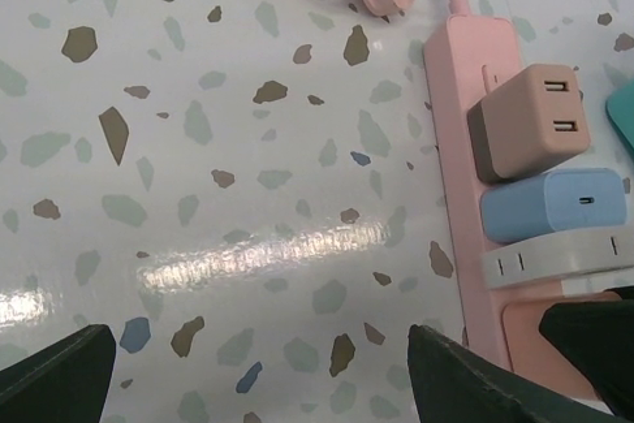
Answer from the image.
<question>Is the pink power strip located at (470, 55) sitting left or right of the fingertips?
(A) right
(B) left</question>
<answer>A</answer>
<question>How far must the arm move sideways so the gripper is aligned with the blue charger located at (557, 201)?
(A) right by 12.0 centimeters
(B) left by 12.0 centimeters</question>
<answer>A</answer>
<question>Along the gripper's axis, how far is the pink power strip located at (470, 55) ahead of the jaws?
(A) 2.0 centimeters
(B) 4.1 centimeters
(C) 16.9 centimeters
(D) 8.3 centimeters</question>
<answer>C</answer>
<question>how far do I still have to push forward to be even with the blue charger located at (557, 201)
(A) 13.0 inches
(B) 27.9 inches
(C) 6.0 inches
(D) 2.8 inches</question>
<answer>D</answer>
